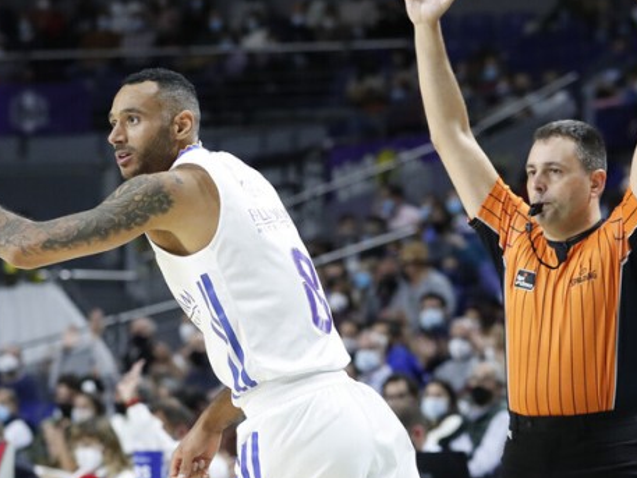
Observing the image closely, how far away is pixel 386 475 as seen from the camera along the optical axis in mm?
4711

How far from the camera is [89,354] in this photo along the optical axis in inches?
642

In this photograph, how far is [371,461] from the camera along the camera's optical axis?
467cm

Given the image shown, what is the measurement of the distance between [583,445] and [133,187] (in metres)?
1.38

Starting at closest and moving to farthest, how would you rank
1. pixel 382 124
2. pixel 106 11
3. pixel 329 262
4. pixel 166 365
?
pixel 166 365 → pixel 329 262 → pixel 382 124 → pixel 106 11

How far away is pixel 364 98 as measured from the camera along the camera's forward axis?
23002 millimetres

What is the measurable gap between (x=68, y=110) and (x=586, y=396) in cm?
1996

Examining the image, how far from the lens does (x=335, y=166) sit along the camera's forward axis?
20943 mm

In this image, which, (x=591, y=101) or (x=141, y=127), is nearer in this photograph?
(x=141, y=127)

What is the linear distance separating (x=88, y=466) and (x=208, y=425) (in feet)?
21.7

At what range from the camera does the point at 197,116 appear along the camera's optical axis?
4885 mm

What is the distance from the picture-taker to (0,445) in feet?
39.3

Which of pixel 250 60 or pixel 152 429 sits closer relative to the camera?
pixel 152 429

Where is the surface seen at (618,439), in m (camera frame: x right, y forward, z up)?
(0.81, 4.74, -0.54)

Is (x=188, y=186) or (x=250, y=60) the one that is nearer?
(x=188, y=186)

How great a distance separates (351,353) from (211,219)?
10364mm

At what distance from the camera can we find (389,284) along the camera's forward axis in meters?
16.3

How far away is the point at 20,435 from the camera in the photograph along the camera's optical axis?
1422 centimetres

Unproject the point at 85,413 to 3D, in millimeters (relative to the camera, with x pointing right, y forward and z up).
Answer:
(-1820, 13829, -1362)

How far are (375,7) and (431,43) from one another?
2114 cm

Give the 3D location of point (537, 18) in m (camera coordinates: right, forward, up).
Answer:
(3.07, 24.92, 3.09)

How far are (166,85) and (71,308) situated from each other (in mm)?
13594

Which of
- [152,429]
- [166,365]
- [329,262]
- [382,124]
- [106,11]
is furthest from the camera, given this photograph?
[106,11]
